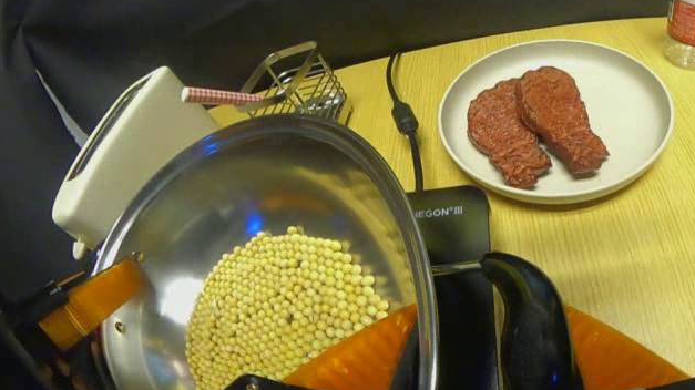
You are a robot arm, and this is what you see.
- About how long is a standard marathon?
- About 42 kilometres, or 26 miles
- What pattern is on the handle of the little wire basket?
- A red and white check
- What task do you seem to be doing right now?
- I seem to be handling a metal pan of yellowish beans, perhaps to pour them out.
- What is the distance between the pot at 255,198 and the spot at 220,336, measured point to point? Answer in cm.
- Approx. 11.9 cm
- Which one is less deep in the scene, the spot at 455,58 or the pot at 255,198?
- The pot at 255,198
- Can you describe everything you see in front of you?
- I see a shiny metal pan with a black handle, tilted and holding a heap of round yellowish beans, with my orange gripper fingers close by. Behind it on a light wood table are a cream toaster, a small wire basket with a checkered handle, and a black device with a cable. To the right is a whitish plate with two reddish-brown pieces that look like steak, and part of a bottle shows in the corner.
